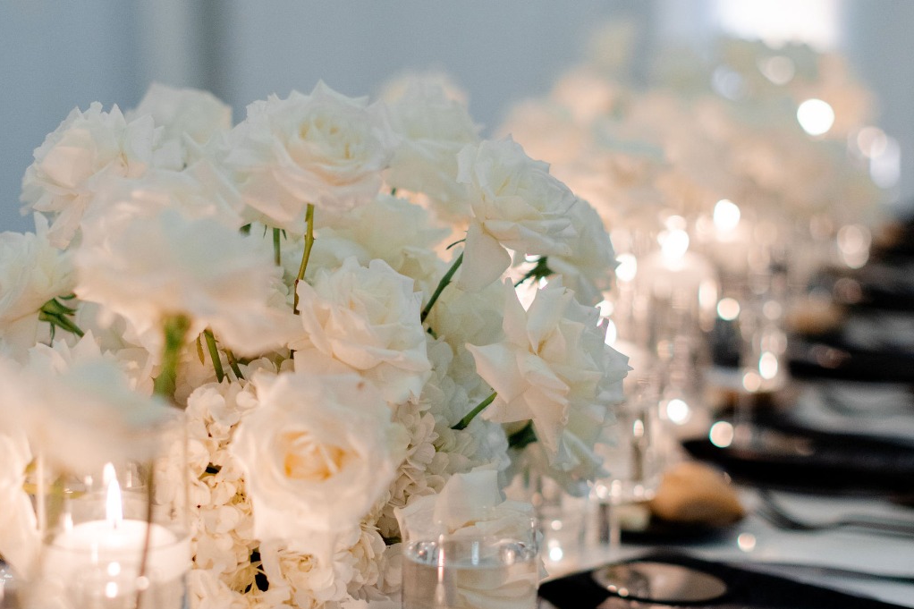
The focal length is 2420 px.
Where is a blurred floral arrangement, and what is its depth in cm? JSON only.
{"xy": [714, 133], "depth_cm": 285.9}
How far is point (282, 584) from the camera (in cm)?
135.7
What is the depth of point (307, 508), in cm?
123.1
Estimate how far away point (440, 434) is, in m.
1.455
